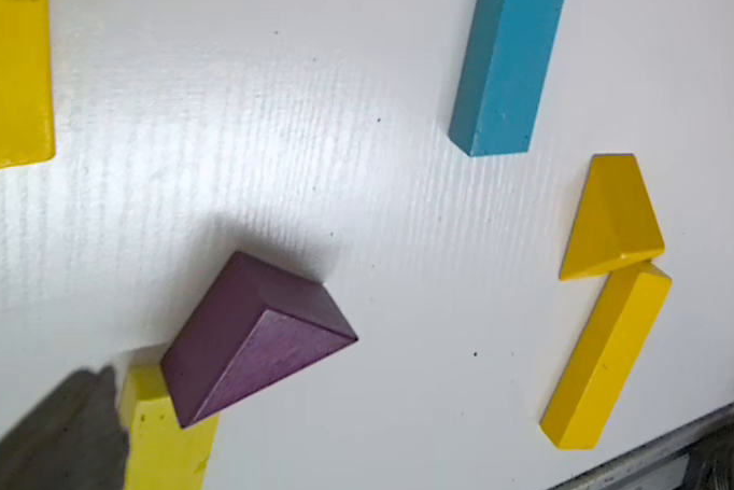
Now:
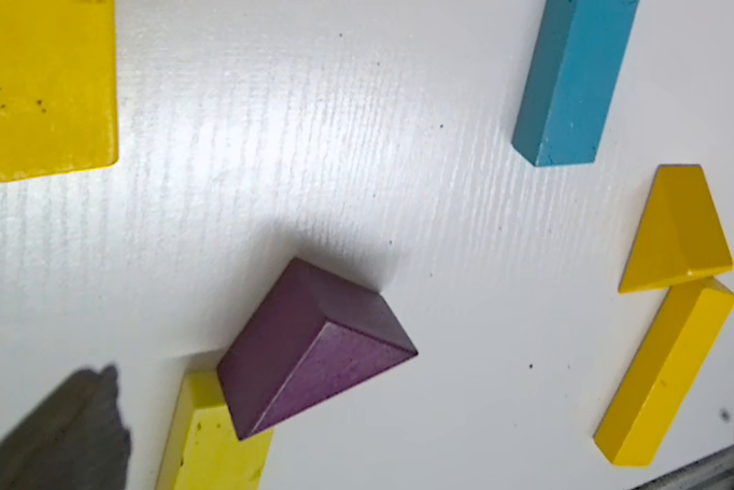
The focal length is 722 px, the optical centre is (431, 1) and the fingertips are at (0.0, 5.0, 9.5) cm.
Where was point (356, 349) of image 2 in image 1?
[295, 335]
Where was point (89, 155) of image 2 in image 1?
[26, 151]
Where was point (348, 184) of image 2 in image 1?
[287, 178]
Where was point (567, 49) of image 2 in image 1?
[497, 43]
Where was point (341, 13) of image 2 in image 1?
[276, 11]
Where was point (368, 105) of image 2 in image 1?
[305, 100]
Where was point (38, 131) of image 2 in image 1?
out of view
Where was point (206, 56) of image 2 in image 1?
[142, 54]
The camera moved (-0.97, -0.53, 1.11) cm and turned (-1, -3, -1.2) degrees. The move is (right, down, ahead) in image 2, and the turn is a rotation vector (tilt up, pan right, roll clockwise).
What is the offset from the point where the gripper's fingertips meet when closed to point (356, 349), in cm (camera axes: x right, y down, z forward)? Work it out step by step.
Same point in image 1: (295, 335)
Lens distortion: small
With the camera's turn undone = (295, 335) rotated by (1, 3, 1.2) degrees = (328, 315)
Shift in y = 315 - 349 = -34 px
Pixels from centre = 315 - 1 = 314 px
Depth = (focal length * move down - pixels from centre * move ahead) / shift = (722 * (-0.53) - 314 * 1.11) / (-34) = (-382.66 - 348.54) / (-34) = -731.2 / (-34) = 21.5 cm
Right of the camera ≈ -2.2 cm
Down from the camera ≈ 9.7 cm
Offset = (right, down, depth) - fingertips = (-2.2, 9.7, 21.5) - (0.0, 5.0, 9.5) = (-2.2, 4.7, 12.0) cm
Between the fingers? no
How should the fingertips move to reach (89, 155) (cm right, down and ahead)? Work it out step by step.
Same point in image 1: (26, 151)
Lens distortion: small
With the camera's turn undone = (26, 151) rotated by (1, 3, 1.2) degrees = (73, 126)
Shift in y = 126 - 155 = -29 px
Pixels from centre = 126 - 1 = 125 px
Depth = (focal length * move down - pixels from centre * move ahead) / shift = (722 * (-0.53) - 125 * 1.11) / (-29) = (-382.66 - 138.75) / (-29) = -521.41 / (-29) = 18.0 cm
Right of the camera ≈ -8.5 cm
Down from the camera ≈ 3.6 cm
Offset = (right, down, depth) - fingertips = (-8.5, 3.6, 18.0) - (0.0, 5.0, 9.5) = (-8.5, -1.4, 8.5) cm
Between the fingers? no
